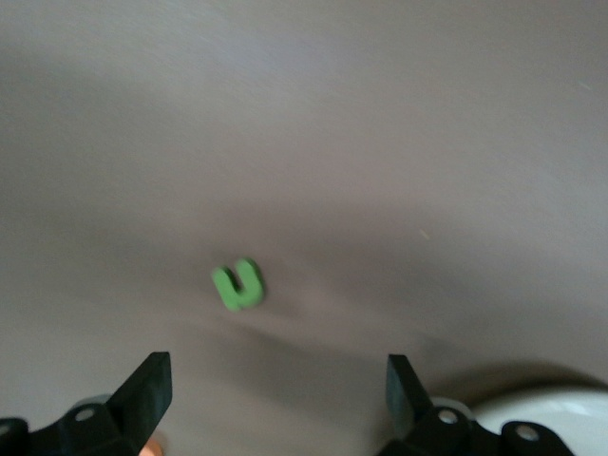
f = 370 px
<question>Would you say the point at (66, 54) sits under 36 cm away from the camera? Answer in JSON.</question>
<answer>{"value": true}</answer>
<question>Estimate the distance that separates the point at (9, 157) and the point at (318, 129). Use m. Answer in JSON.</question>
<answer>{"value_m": 0.167}</answer>
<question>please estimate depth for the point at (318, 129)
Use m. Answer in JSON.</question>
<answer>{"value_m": 0.189}</answer>
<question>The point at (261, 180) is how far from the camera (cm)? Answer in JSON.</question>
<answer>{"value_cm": 19.6}</answer>
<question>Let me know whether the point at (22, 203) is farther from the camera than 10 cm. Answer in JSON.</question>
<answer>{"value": true}</answer>
